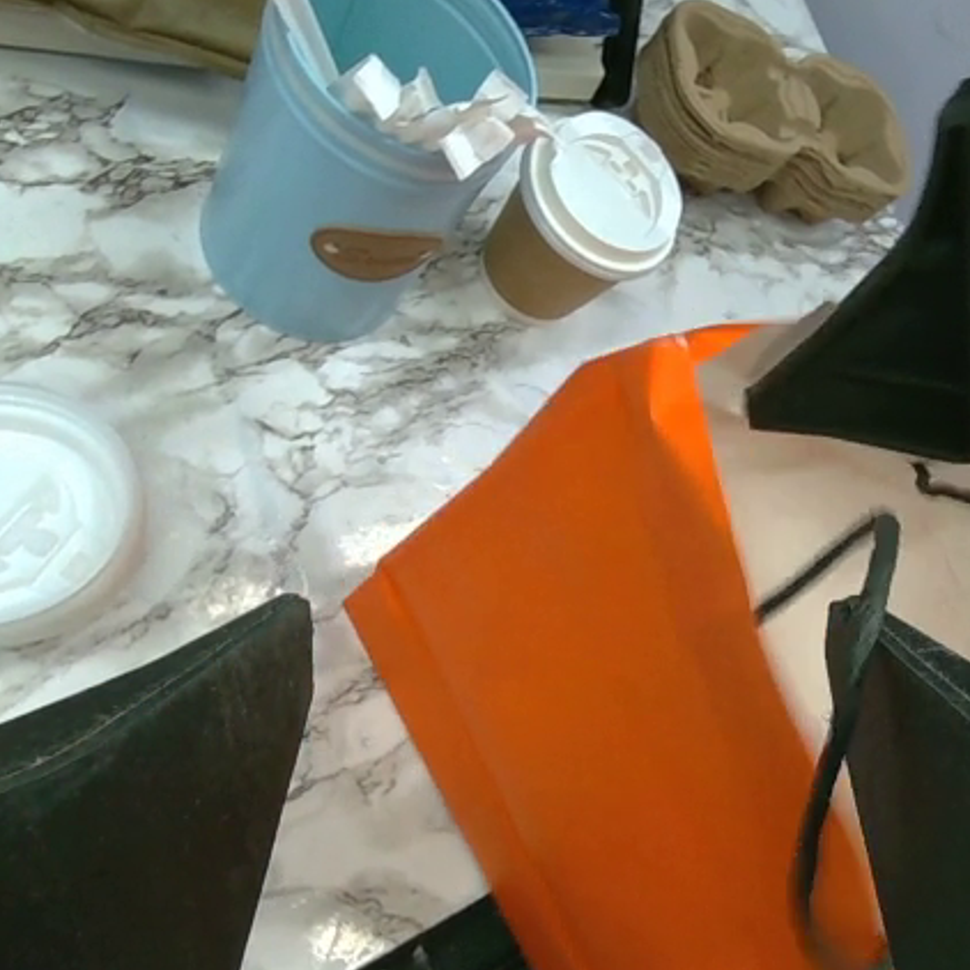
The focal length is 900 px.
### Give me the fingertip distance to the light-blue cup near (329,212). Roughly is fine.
11 inches

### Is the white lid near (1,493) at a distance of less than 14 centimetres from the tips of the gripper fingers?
nope

